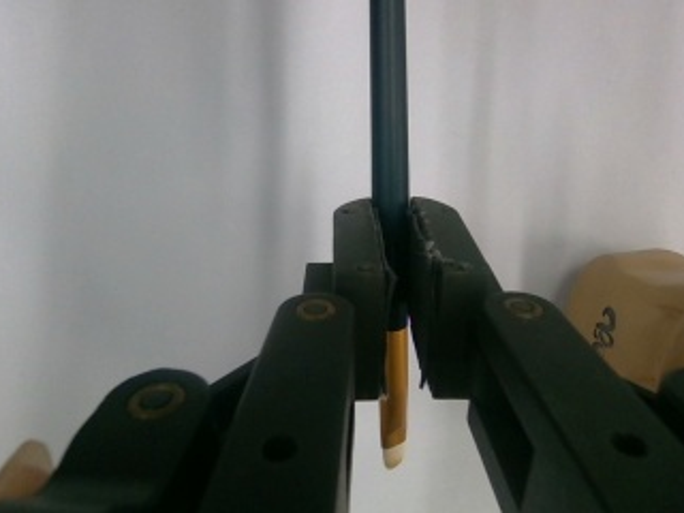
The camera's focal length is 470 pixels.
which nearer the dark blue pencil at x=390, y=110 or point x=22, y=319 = the dark blue pencil at x=390, y=110
